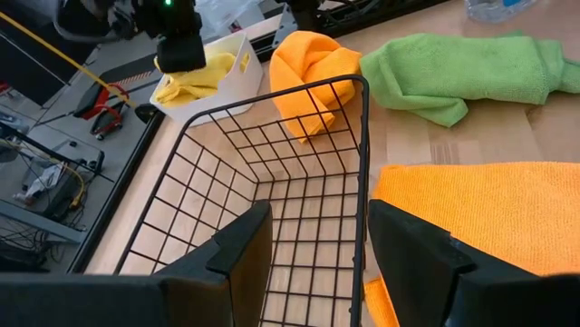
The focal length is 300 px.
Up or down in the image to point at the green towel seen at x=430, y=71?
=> up
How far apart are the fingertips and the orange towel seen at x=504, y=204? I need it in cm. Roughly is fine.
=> approx. 21 centimeters
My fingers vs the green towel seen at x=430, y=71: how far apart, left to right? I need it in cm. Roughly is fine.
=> right: 14 centimeters
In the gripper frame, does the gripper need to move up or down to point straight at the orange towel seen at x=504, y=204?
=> down
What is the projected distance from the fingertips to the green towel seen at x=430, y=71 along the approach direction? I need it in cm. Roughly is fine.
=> approx. 24 centimeters
